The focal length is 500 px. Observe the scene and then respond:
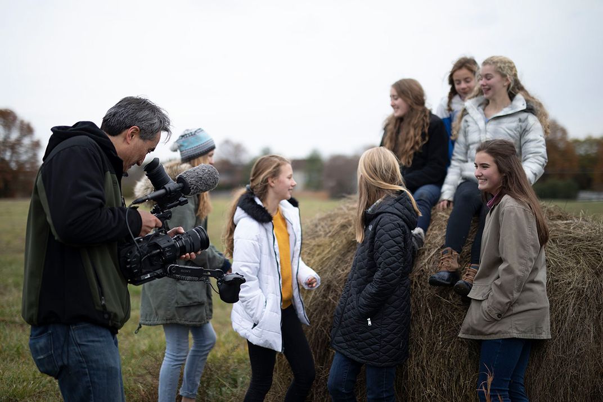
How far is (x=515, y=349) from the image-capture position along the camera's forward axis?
3.57 m

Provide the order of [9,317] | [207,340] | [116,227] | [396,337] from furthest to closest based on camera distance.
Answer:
[9,317]
[207,340]
[396,337]
[116,227]

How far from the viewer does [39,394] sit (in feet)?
16.3

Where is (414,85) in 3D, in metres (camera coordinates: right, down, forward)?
(1.18, -1.20, 5.17)

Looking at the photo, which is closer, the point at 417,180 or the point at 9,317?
the point at 417,180

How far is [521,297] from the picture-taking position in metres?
3.55

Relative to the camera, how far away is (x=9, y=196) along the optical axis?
38.1 feet

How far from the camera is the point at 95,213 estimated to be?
2545 millimetres

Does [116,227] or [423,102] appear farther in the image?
[423,102]

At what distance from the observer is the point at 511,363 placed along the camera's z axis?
356cm

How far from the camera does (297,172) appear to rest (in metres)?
56.5

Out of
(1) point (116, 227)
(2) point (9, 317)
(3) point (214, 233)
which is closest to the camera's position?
(1) point (116, 227)

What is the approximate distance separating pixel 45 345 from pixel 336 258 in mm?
2982

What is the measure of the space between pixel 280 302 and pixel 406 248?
110cm

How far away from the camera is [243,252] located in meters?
4.00

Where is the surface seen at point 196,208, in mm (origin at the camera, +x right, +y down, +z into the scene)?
(-976, 73, 4609)

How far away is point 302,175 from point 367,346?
52656mm

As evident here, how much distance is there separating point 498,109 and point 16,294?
8.05 m

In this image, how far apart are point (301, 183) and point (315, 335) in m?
50.2

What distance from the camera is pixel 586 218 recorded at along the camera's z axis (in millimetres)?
4816

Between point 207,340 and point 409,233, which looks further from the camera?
point 207,340

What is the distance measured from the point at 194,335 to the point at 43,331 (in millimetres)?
2092

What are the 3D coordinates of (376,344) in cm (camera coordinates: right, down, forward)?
(56, 108, 374)
